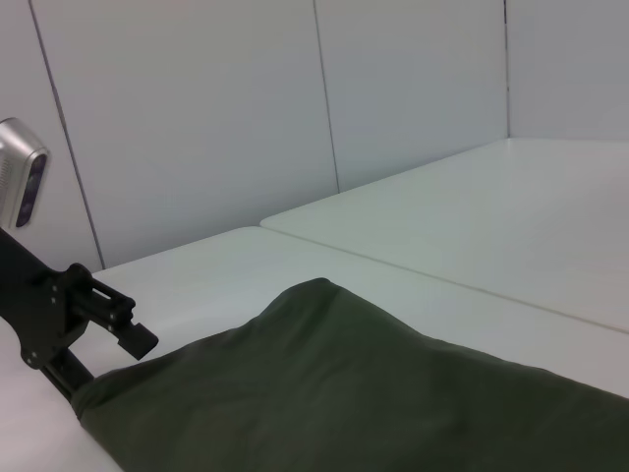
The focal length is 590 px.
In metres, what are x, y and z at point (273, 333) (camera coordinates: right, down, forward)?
(-0.038, 0.079, 0.484)

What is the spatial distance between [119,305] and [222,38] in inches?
21.19

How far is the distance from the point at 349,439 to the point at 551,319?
20.4 cm

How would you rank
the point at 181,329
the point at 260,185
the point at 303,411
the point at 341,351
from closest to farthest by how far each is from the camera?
1. the point at 303,411
2. the point at 341,351
3. the point at 181,329
4. the point at 260,185

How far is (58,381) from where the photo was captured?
0.435 m

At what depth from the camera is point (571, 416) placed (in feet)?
1.141

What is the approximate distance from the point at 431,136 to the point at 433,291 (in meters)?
0.602

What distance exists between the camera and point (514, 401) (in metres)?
0.369

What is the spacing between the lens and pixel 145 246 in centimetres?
84.1

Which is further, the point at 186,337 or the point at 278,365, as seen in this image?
the point at 186,337

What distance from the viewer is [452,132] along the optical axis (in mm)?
1115

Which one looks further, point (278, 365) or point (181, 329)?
point (181, 329)

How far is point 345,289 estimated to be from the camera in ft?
1.835

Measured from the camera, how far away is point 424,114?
3.505 ft

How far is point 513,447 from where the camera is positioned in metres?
0.329

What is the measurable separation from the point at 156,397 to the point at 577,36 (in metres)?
0.915

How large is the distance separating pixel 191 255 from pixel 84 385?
1.132 ft

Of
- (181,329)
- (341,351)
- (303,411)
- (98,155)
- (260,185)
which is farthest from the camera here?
(260,185)

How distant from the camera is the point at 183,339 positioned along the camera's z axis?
0.525 m

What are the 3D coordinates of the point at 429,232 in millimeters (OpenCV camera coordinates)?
(131, -5, 711)

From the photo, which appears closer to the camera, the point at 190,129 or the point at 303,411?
the point at 303,411

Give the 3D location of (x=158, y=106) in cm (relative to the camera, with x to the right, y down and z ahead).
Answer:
(-21.8, -17.6, 80.8)

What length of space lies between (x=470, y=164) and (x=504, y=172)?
0.097m
